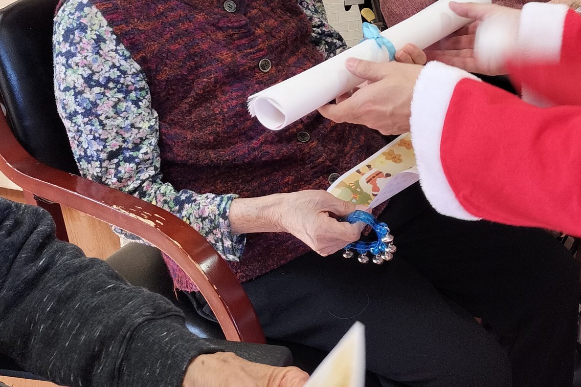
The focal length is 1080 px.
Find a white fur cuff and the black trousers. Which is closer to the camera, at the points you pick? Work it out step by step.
White fur cuff: at (433, 135), depth ≈ 115.9 cm
Black trousers: at (442, 340), depth ≈ 137.3 cm
Depths: 115.9 < 137.3
Closer: white fur cuff
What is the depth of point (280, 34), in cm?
153.8
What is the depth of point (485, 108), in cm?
114.0
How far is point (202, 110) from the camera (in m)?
1.433
